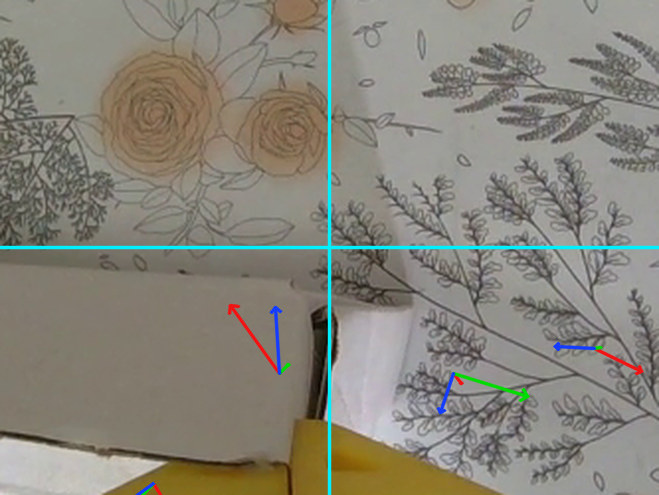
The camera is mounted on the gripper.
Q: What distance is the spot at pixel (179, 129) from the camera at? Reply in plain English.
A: The spot at pixel (179, 129) sits about 24 centimeters away.
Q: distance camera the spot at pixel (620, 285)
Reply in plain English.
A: About 22 centimeters from the camera.
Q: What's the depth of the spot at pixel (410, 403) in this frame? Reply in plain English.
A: The depth is 23 centimeters.
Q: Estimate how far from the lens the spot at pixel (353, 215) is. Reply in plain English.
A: Approximately 23 centimeters.
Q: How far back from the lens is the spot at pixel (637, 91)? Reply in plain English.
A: The depth is 21 centimeters.
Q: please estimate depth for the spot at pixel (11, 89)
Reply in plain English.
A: Somewhere near 24 centimeters.
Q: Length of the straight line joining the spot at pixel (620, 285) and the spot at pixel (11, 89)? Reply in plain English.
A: About 20 centimeters, straight-line.
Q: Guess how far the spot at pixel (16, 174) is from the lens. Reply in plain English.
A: Roughly 24 centimeters.
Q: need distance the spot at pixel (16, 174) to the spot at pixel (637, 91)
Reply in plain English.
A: About 19 centimeters, straight-line.
